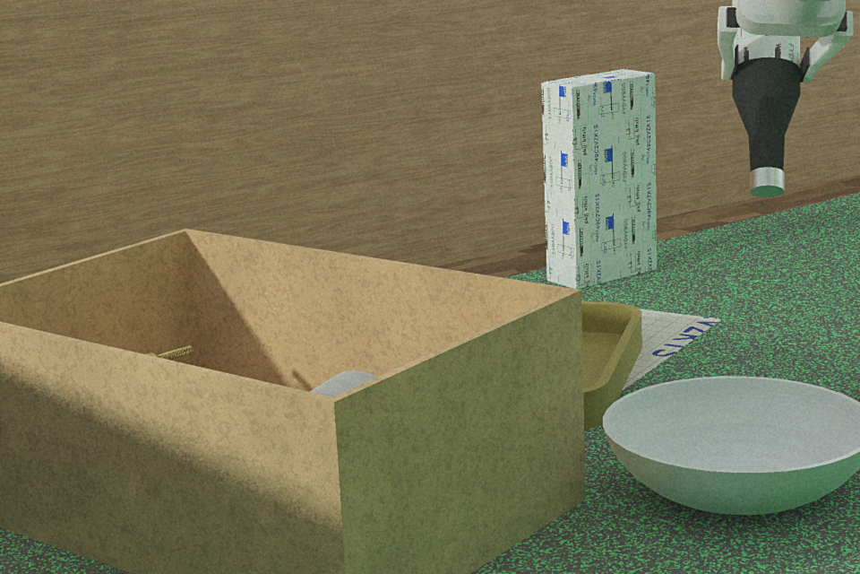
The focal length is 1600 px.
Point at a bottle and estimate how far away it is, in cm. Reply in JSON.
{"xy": [766, 103], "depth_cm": 141.4}
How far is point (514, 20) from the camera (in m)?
4.452
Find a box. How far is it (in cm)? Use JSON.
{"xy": [599, 177], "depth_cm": 127.2}
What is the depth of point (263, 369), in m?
1.008
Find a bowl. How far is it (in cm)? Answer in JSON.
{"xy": [736, 441], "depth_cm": 92.7}
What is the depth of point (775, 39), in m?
1.425
